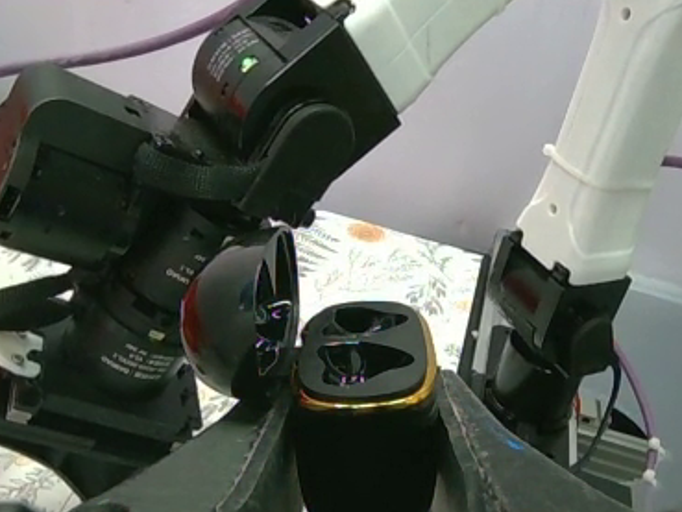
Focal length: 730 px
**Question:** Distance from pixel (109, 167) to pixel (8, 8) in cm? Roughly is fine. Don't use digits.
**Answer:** Sixty-five centimetres.

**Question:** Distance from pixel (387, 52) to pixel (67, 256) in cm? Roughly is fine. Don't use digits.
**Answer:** Fifteen centimetres.

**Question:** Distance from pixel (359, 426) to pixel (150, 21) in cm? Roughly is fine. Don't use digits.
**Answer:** Seventy-six centimetres.

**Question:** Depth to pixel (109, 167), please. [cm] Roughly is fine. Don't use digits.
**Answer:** Twenty-nine centimetres.

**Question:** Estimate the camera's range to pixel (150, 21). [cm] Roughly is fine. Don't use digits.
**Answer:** Seventy-nine centimetres.

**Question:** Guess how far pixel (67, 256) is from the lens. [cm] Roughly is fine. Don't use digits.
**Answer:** Twenty-nine centimetres.

